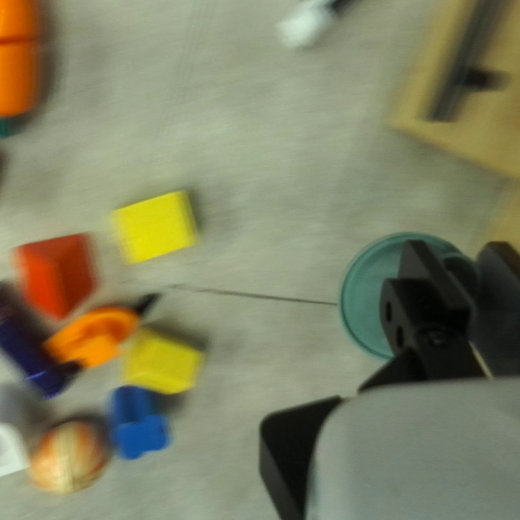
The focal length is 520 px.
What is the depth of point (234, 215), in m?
0.356
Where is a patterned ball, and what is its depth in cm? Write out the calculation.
Position in the image: (70, 456)
Opposite edges: (56, 425), (80, 489)
Size in pixels = sqrt((80 - 56)^2 + (489 - 425)^2) = 68 px
True size: about 4.8 cm
Depth = focal length * true size / size in pixels = 520 * 4.8 / 68 = 36.7 cm
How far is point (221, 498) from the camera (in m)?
0.494
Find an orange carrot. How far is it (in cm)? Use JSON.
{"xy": [0, 58], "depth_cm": 24.0}
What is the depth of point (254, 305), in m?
0.398
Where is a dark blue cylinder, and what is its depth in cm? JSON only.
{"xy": [12, 337], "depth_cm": 32.1}
